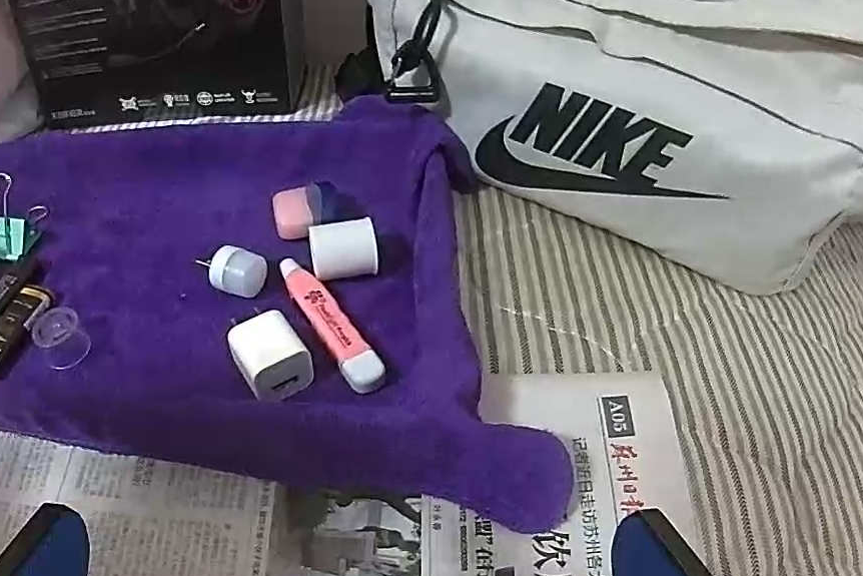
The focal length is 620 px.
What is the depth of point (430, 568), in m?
0.223
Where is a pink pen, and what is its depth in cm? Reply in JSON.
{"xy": [334, 327], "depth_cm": 28.1}
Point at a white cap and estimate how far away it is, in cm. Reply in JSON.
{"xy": [341, 246], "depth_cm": 29.9}
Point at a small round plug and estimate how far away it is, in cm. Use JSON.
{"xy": [236, 269], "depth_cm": 29.9}
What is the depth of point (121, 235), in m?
0.349
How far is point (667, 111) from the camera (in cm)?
26.1
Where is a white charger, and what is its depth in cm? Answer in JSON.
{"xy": [271, 357], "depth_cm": 25.4}
